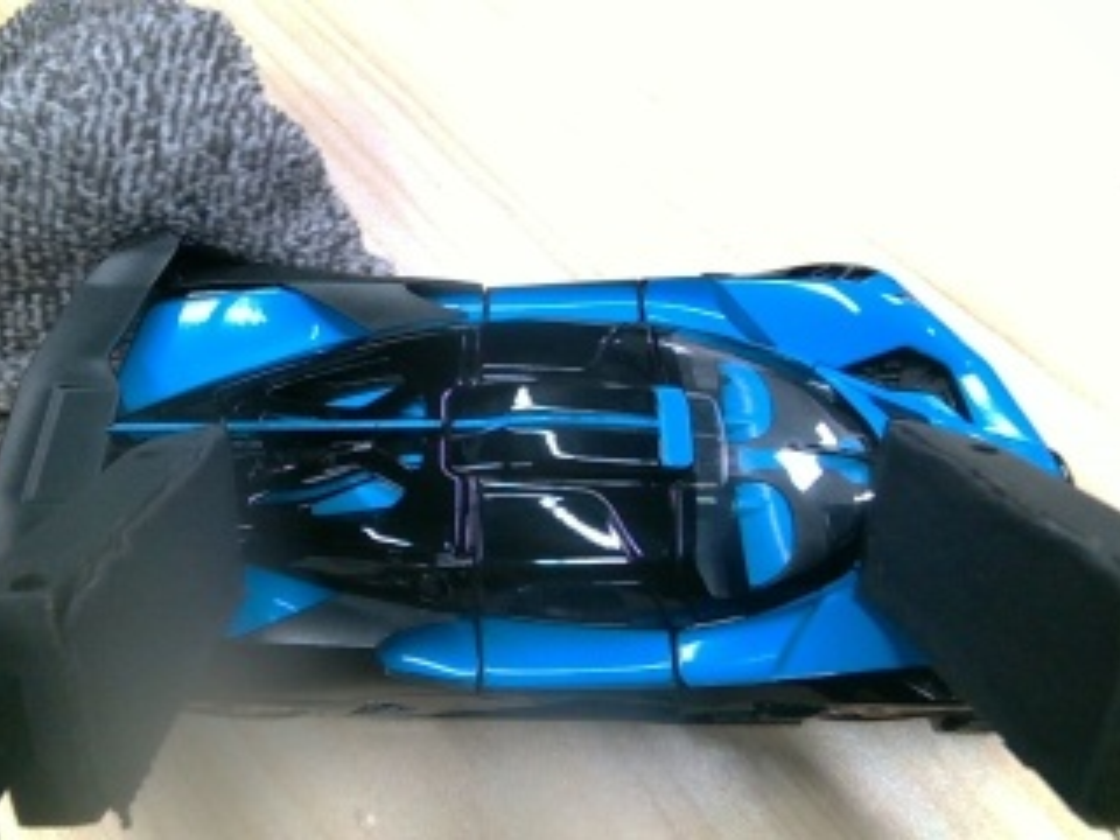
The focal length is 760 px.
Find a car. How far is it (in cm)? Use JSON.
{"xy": [551, 463], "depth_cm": 9.6}
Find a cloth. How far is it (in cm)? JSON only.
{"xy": [99, 131], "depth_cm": 11.0}
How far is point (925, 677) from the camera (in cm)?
8.5
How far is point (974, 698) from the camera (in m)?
0.071
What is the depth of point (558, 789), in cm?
11.0
